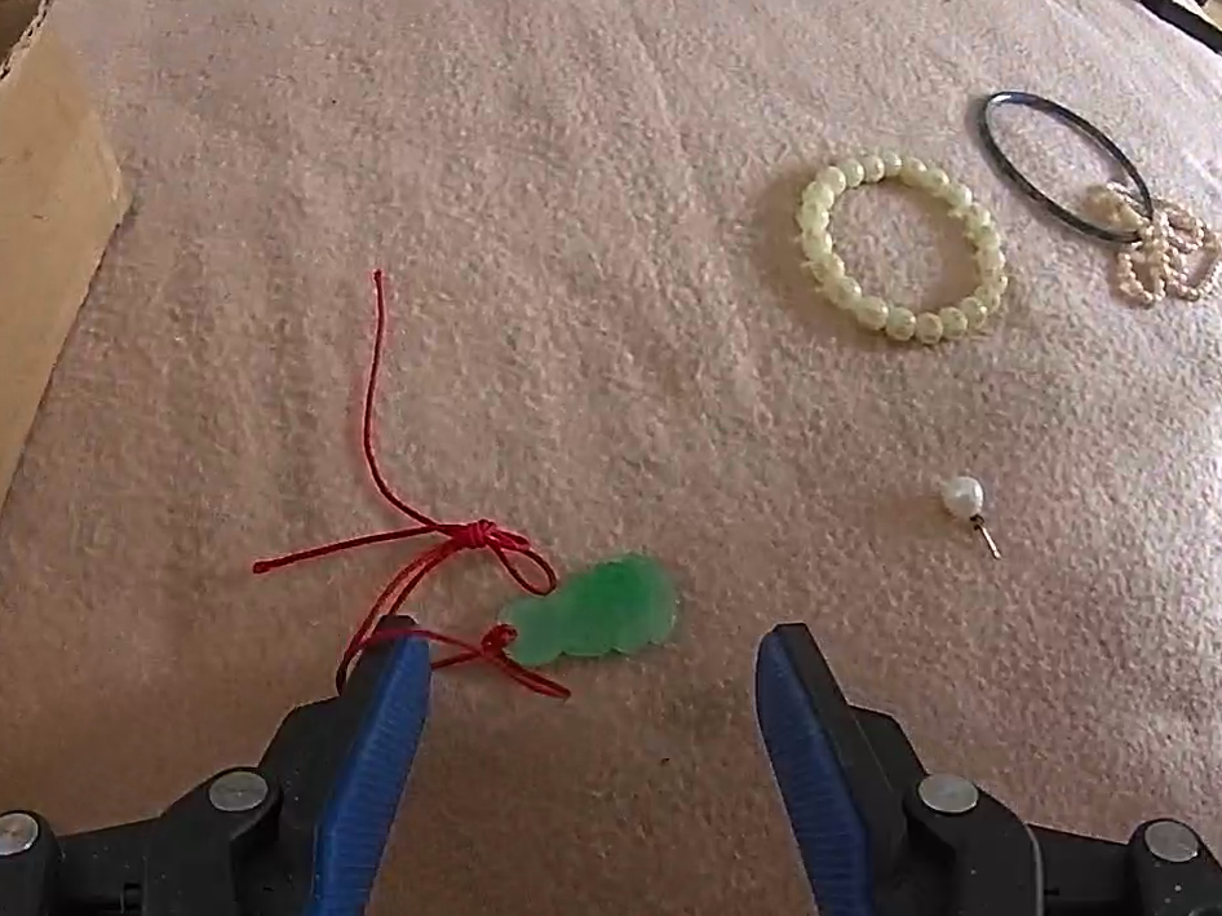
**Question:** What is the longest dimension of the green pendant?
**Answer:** 2.9 cm

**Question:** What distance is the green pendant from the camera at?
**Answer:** 13.7 cm

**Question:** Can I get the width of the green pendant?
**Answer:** 1.5 cm

